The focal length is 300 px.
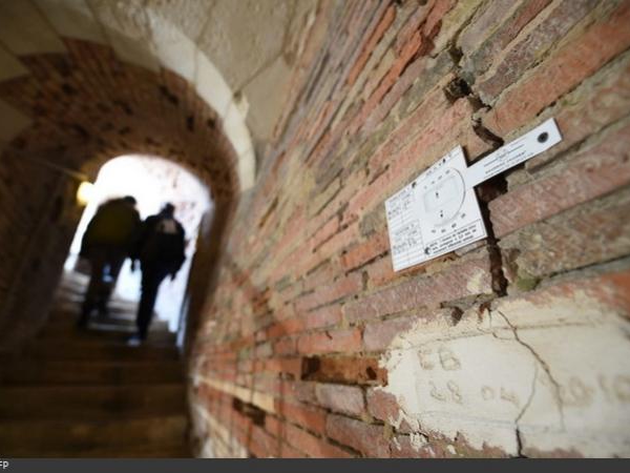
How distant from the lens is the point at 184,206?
6.24 meters

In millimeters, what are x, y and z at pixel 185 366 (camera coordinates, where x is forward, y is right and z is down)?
(3779, -1677, 1668)

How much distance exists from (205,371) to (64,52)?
9.53 ft

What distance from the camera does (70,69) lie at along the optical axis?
7.75 ft

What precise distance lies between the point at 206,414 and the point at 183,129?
2736mm

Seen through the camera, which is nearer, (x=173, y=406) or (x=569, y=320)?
(x=569, y=320)

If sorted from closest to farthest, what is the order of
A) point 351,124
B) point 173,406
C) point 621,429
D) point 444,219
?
point 621,429
point 444,219
point 351,124
point 173,406

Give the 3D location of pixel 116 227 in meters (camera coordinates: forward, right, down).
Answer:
(4.25, -2.92, -0.13)

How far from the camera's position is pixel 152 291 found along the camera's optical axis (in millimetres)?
3979

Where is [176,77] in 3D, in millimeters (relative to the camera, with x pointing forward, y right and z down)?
(2294, -1085, -1243)

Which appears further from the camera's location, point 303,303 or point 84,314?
point 84,314

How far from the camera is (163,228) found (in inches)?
162

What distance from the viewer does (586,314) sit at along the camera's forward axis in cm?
45

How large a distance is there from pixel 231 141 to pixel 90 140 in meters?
2.23

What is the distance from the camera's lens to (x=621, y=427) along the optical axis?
40cm

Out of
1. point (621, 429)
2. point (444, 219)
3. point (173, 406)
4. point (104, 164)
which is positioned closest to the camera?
point (621, 429)

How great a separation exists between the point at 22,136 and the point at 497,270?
3.84 meters

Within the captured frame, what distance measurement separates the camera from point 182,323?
14.5 ft

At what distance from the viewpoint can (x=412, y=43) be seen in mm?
882

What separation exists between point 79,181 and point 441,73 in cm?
478

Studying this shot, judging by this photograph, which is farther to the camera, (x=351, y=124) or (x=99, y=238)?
(x=99, y=238)

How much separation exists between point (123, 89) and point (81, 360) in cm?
319

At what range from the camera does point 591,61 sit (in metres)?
0.49
